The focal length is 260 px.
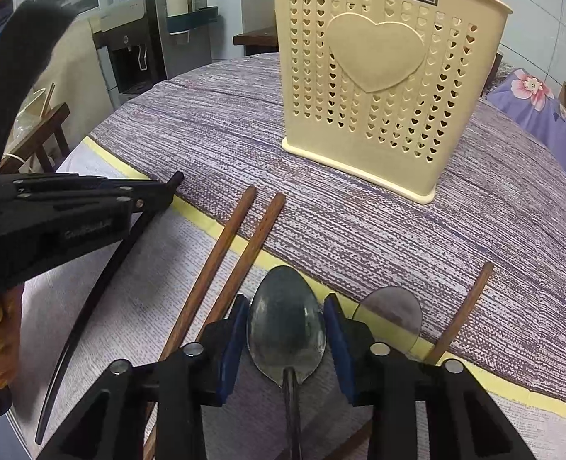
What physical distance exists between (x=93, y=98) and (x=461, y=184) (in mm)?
1178

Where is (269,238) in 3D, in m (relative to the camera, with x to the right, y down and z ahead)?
(-0.008, 0.005, 0.154)

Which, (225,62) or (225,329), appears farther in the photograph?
(225,62)

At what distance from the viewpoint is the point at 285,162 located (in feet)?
0.65

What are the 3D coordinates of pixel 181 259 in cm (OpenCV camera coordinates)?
(-6.2, 1.7, 14.6)

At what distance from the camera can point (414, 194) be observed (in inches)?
6.73

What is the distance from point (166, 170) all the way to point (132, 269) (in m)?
0.10

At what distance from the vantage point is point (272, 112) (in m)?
0.26

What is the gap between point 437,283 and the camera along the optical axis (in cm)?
13.1

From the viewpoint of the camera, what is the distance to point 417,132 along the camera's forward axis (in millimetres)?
137

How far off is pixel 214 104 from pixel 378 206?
0.23 meters

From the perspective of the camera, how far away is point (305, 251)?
0.15 m

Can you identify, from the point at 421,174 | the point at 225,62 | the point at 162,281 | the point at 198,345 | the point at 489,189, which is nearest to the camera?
the point at 198,345

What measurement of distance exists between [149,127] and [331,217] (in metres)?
0.24

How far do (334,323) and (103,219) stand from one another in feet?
0.33

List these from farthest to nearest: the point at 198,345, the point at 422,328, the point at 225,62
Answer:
the point at 225,62, the point at 422,328, the point at 198,345

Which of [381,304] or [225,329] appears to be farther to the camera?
[381,304]

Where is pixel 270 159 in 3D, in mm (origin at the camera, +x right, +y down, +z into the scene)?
(-10, -58, 202)

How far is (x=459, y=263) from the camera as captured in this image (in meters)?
0.14

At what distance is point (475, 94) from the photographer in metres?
0.10

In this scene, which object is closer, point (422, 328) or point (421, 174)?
point (422, 328)

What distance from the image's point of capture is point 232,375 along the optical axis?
74 millimetres

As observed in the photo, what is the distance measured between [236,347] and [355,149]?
0.15 metres
